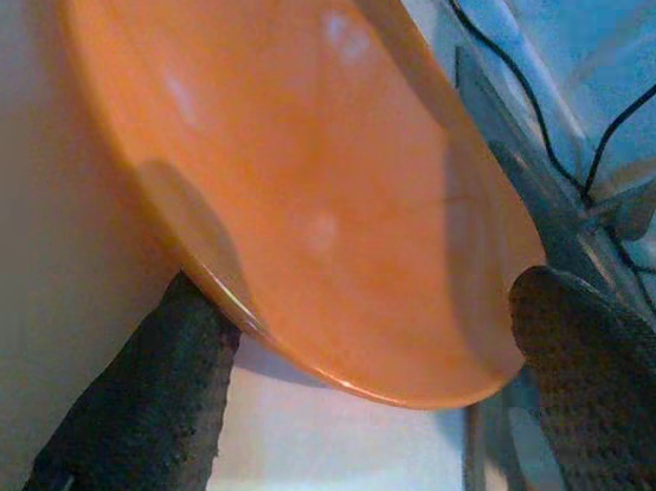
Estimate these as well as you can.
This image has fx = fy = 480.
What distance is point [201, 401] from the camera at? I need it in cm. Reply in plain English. Around 6.9 centimetres.
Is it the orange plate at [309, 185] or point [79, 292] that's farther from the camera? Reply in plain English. That would be the orange plate at [309, 185].
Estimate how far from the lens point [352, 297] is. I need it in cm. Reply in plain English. 13.0 centimetres or so.
